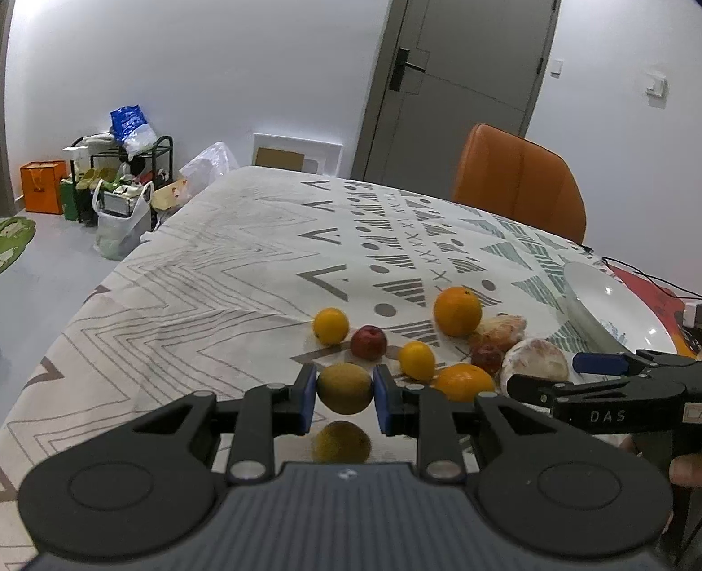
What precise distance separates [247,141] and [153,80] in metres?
0.681

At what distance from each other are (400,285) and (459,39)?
165.5 cm

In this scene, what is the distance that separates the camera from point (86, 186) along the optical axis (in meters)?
1.364

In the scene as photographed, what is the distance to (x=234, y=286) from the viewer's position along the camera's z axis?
0.252 m

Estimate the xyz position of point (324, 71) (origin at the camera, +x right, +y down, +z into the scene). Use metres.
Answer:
(-0.124, -1.041, 1.384)

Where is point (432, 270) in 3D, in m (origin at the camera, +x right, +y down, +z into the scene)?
(0.080, -0.015, 0.322)

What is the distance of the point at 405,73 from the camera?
1394 mm

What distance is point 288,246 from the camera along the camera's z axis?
1.041ft

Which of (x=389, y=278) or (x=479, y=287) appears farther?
(x=479, y=287)

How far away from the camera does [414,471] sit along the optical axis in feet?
0.195

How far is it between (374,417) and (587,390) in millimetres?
128

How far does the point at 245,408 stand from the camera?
0.084 m

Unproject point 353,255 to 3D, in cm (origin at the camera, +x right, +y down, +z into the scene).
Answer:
(0.2, -2.9, 32.3)

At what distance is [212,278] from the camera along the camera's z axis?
25.3 centimetres

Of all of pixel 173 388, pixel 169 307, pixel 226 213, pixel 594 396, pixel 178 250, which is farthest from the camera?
pixel 226 213

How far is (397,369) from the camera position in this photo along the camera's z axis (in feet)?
0.728

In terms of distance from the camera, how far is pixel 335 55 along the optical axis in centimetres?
133.6

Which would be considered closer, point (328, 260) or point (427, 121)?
point (328, 260)

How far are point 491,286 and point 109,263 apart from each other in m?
1.627

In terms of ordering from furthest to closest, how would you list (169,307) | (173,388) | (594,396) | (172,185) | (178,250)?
(172,185) > (178,250) > (169,307) > (173,388) > (594,396)

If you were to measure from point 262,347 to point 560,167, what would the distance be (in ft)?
3.183

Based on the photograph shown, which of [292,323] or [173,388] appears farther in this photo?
[292,323]

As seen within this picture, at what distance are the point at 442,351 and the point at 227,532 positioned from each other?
0.741 ft
